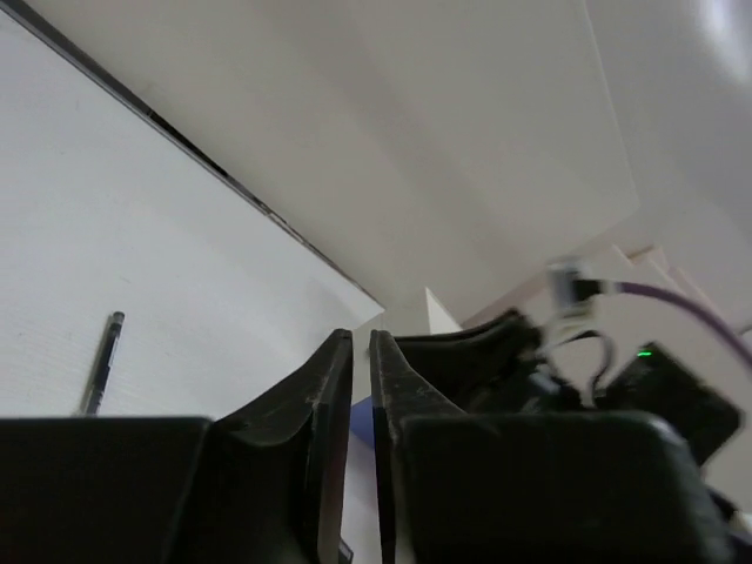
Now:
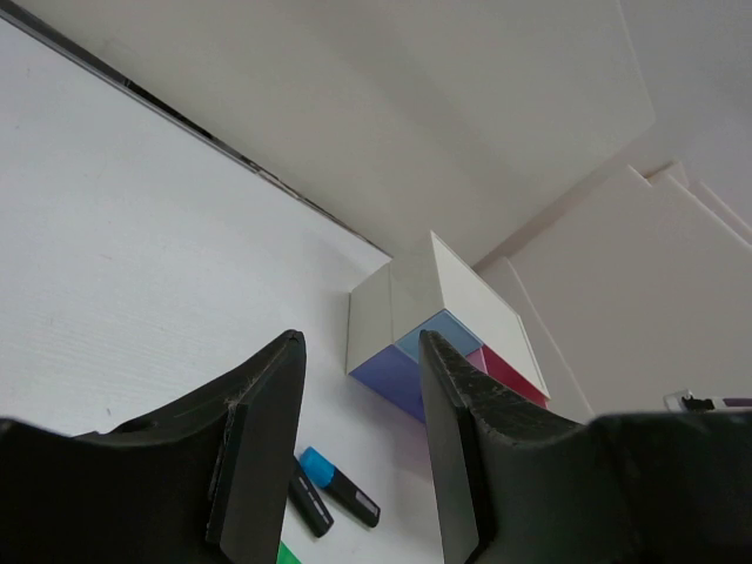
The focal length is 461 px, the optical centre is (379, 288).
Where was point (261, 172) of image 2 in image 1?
[271, 214]
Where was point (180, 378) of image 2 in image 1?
[179, 403]
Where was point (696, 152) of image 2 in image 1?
[675, 239]
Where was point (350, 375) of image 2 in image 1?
hidden
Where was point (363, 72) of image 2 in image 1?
[378, 135]
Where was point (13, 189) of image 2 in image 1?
[51, 209]
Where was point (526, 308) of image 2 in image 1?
hidden
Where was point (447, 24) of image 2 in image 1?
[457, 102]
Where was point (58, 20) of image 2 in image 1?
[108, 62]
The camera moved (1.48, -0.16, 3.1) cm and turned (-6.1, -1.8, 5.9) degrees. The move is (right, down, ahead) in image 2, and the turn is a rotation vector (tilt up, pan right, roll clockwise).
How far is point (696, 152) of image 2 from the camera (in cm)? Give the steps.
Same point in image 1: (675, 239)
Lens distortion: small
Without the rotation = (675, 239) rotated by (6.1, 1.8, -5.9) degrees = (693, 155)
Disparity in x = 693 − 696 = -3 px, too small to triangulate
Estimated depth ≈ 97.5 cm
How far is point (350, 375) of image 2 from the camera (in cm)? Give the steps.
Same point in image 1: hidden, so can't triangulate
Estimated depth ≈ 58.7 cm
